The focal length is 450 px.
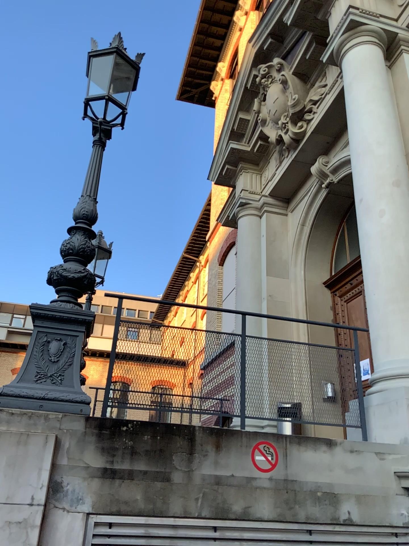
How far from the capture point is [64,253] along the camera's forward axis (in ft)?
11.6

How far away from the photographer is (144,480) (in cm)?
284

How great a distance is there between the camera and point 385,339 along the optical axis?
4074 millimetres

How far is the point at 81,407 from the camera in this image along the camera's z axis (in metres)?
2.98

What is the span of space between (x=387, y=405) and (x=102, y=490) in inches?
94.4

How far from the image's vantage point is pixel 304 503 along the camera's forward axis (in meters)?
3.04

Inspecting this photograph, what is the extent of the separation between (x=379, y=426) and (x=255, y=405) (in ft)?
3.55

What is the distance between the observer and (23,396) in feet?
9.55

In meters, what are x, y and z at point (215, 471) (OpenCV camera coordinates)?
(0.08, 1.34, 2.96)

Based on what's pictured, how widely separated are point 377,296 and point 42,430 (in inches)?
125

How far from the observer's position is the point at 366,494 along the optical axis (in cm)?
316

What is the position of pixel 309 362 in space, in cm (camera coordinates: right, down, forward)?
(91, 82, 388)

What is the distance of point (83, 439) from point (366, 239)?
334 centimetres

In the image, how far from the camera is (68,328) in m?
3.30

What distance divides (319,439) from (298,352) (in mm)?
782

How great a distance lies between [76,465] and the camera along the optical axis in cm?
276

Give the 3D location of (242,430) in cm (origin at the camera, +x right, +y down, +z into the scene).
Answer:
(28, 116, 320)
